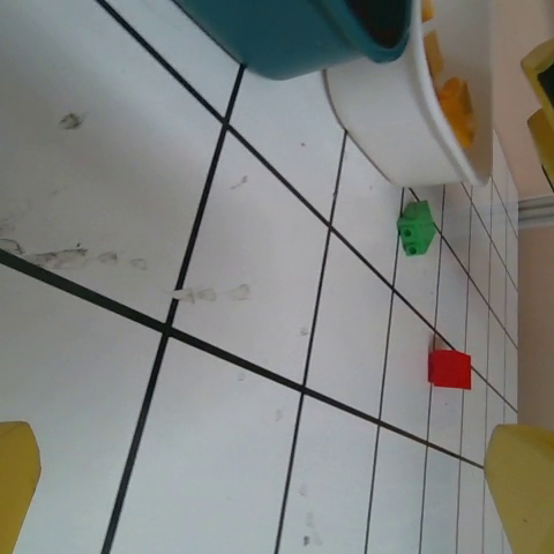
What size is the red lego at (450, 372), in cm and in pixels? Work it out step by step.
Real size ≈ 3.3 cm
Edge pixels: (450, 349), (450, 387)
Size in the image = 387 − 349 = 38 px
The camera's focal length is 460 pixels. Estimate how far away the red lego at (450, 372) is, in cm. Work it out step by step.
Depth = focal length × real size / size in the image = 460 × 3.3 / 38 = 39.9 cm
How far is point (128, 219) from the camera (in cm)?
16.6
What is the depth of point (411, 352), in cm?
36.9
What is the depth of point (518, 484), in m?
0.08
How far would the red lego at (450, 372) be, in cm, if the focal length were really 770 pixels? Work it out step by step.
Depth = focal length × real size / size in the image = 770 × 3.3 / 38 = 66.9 cm
